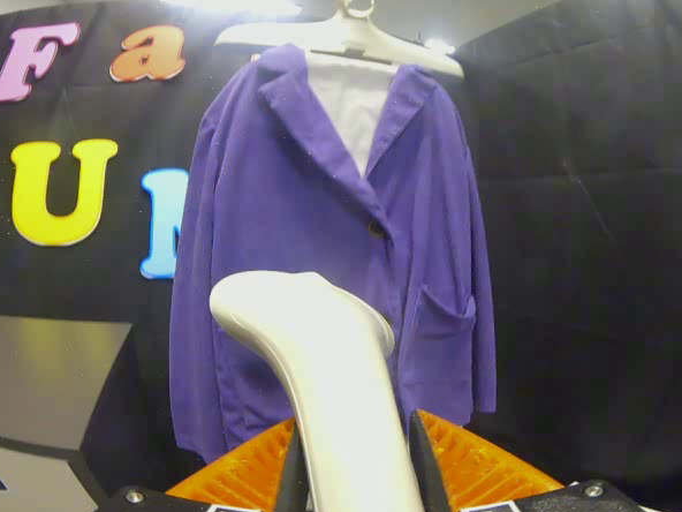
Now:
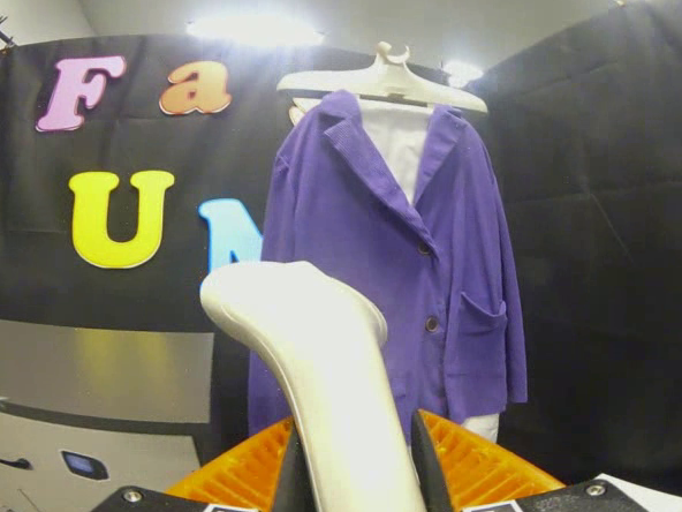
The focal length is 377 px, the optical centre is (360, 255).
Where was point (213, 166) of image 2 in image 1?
[160, 134]
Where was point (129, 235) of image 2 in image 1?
[68, 209]
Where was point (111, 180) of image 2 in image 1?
[53, 150]
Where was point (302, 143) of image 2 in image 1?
[233, 101]
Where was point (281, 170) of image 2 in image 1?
[207, 132]
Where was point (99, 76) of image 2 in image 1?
[51, 44]
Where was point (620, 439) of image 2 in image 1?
[597, 451]
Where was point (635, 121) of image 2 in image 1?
[629, 101]
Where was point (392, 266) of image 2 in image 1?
[336, 250]
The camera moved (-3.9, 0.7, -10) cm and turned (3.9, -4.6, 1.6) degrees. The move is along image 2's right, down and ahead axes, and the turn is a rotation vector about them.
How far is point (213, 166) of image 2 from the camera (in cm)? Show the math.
Match in image 1: (160, 134)
Lens distortion: too large to triangulate
Estimated depth ≈ 100.5 cm
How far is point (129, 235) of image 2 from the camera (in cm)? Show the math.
Match in image 1: (68, 209)
Lens distortion: too large to triangulate
Estimated depth ≈ 89.3 cm
